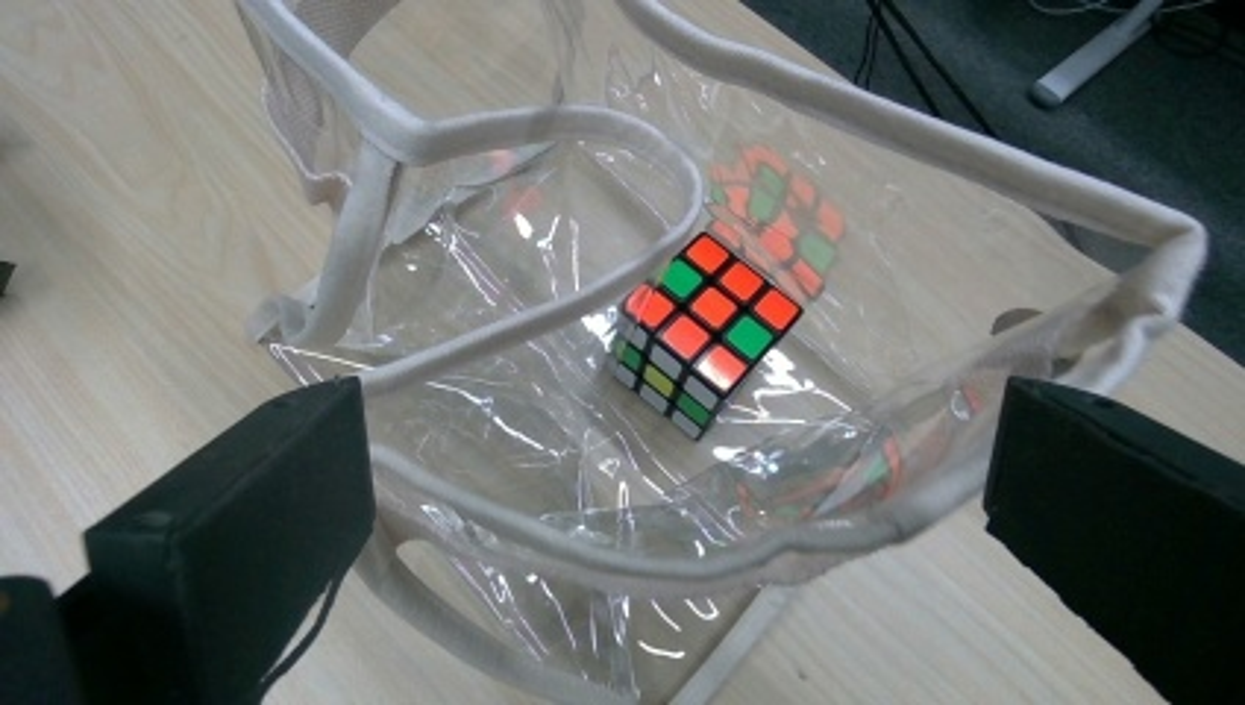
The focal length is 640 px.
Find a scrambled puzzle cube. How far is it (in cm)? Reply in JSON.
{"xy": [706, 315], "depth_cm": 26.1}
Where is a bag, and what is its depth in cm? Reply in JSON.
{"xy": [632, 259], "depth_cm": 32.9}
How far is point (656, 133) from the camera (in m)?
0.365
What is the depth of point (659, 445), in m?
0.292
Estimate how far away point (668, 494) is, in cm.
27.5
